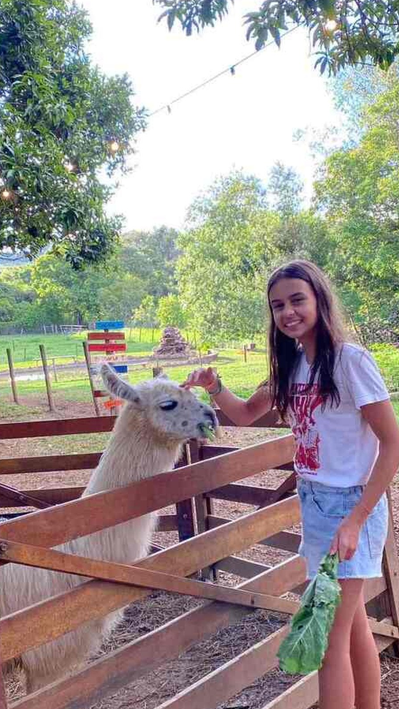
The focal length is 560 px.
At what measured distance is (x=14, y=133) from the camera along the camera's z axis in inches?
250

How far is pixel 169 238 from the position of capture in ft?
88.4

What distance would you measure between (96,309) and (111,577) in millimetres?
16304

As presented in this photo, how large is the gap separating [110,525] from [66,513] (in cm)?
21

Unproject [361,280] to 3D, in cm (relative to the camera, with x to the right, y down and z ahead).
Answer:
(619, -282, 2126)

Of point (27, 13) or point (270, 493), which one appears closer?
point (270, 493)

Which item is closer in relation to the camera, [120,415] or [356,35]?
[120,415]

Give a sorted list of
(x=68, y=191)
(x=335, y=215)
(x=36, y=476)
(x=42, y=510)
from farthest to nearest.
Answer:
(x=335, y=215) > (x=36, y=476) > (x=68, y=191) > (x=42, y=510)

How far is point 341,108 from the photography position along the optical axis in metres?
27.1

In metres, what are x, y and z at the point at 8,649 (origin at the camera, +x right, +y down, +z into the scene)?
(-0.52, 0.81, 1.49)

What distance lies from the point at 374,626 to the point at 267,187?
24.3 meters

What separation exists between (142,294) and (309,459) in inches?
716

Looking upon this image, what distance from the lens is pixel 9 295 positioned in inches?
763

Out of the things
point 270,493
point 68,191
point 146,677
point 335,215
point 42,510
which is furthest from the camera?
point 335,215

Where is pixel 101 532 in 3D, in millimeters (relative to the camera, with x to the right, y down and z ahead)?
(-414, 755, 2338)

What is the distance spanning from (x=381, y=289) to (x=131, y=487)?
67.0 feet

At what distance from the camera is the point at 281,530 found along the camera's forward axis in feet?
8.54

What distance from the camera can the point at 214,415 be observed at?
2532 mm

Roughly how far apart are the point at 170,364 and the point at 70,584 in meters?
11.7

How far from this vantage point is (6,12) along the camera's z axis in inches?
276

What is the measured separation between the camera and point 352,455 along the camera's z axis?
1.93 m

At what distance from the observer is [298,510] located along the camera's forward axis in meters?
2.70

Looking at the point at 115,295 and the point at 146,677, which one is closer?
the point at 146,677
